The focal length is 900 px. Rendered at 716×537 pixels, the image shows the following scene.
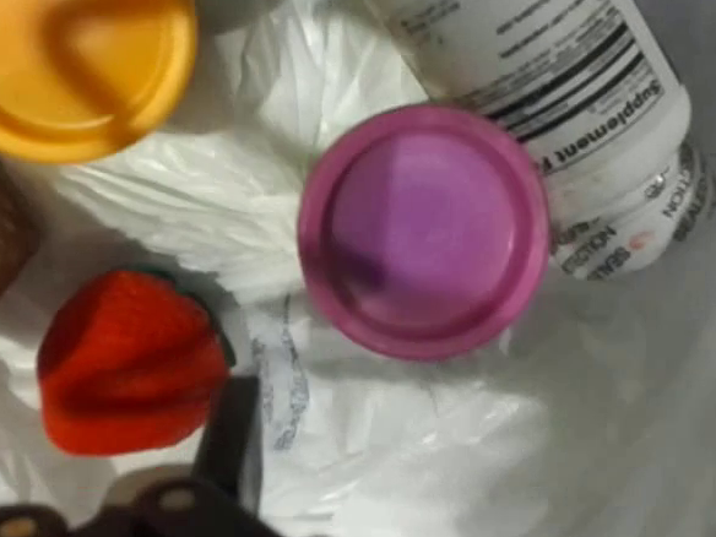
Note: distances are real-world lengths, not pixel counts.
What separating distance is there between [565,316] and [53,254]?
0.443 feet

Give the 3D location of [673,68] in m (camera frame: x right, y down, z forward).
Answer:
(0.070, -0.045, 0.203)

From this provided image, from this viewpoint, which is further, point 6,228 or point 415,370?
point 415,370

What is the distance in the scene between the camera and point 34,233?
0.717 ft

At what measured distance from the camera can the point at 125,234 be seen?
225 mm

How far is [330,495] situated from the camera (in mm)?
255

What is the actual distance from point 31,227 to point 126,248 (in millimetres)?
24

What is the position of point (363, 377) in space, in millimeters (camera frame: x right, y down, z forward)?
(1, 30, 244)

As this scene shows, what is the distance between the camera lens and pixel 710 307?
243mm

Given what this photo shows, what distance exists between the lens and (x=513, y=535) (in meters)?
0.27

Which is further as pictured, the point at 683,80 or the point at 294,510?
the point at 294,510

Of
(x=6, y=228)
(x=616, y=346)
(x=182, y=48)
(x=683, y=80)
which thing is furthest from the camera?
(x=616, y=346)

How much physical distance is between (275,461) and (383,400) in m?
0.04

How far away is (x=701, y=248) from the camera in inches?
9.42

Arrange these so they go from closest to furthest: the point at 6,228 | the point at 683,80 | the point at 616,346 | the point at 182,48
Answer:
1. the point at 182,48
2. the point at 6,228
3. the point at 683,80
4. the point at 616,346

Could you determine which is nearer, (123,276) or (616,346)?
(123,276)

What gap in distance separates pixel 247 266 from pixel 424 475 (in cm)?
8.0

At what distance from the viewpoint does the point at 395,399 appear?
0.25m

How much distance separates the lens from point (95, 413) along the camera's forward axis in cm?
21.1

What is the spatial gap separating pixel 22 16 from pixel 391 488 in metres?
0.16

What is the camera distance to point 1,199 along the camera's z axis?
206 mm

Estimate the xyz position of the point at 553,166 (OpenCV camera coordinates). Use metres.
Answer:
(0.042, -0.022, 0.194)

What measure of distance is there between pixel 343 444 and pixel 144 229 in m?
0.08
